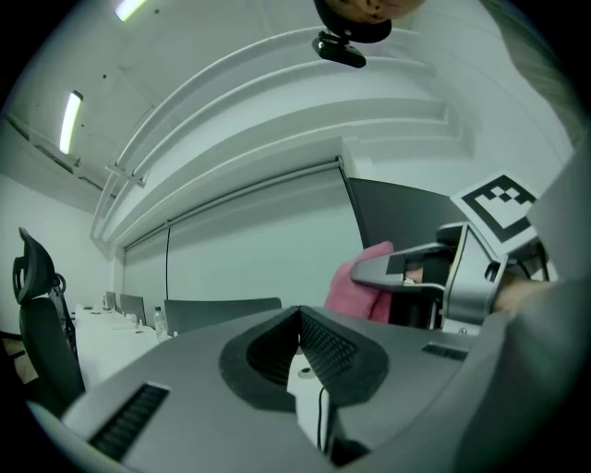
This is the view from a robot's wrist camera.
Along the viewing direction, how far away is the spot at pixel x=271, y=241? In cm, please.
around 86.4 centimeters

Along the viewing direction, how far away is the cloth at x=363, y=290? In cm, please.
around 14.4 centimeters

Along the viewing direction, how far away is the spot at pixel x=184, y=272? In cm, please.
around 99.9 centimeters

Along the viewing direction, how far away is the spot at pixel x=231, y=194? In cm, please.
around 100.6 centimeters

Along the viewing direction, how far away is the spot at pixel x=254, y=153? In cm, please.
around 79.6 centimeters

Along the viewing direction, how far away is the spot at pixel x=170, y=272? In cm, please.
around 104.8 centimeters

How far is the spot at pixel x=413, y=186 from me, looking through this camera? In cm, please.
around 56.3 centimeters

